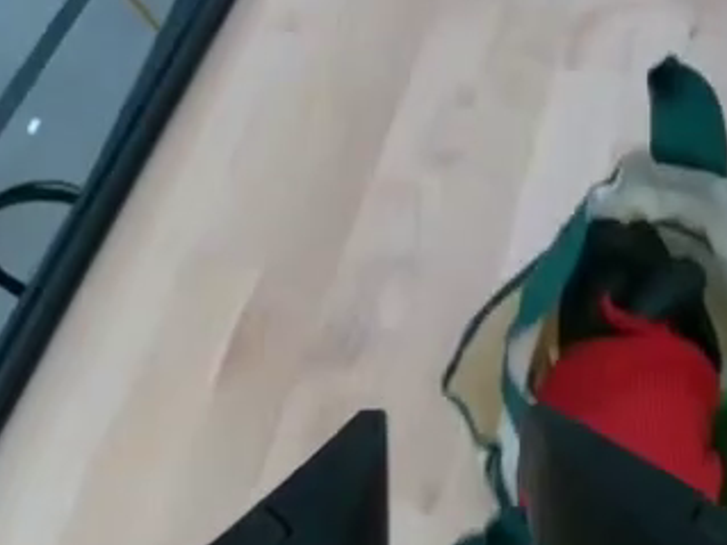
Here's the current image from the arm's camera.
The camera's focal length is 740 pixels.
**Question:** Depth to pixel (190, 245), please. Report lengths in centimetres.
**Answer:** 46.8 centimetres

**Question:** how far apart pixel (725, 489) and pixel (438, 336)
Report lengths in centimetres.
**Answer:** 18.5 centimetres

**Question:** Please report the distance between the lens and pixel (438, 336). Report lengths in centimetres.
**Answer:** 40.5 centimetres

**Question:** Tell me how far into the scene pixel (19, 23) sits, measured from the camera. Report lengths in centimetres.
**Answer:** 203.0 centimetres

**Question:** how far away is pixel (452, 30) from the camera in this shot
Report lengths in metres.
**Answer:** 0.522 metres

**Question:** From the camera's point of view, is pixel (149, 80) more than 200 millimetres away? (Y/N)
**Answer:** Y

